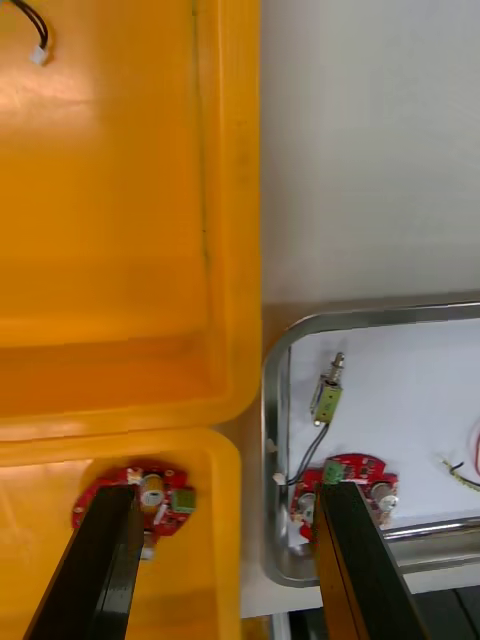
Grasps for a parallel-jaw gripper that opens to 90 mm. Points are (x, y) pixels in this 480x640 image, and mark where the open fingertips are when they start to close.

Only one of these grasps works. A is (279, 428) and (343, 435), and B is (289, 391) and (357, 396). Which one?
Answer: B

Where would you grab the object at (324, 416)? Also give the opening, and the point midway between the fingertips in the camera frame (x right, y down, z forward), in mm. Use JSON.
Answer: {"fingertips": [[300, 383], [346, 397]], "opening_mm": 39, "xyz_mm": [67, 57, 281]}

